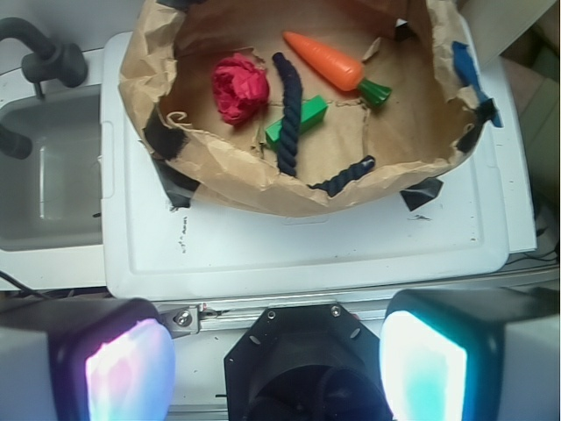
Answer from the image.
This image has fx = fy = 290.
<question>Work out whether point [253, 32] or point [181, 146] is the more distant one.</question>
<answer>Point [253, 32] is more distant.</answer>
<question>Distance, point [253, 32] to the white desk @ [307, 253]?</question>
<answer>Estimated: 238 mm.</answer>
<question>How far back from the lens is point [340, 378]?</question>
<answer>Estimated at 198 mm.</answer>
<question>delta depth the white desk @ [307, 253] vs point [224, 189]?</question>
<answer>Roughly 97 mm.</answer>
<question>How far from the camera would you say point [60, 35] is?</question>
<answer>About 299 mm from the camera.</answer>
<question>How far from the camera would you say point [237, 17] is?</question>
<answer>It's about 285 mm away.</answer>
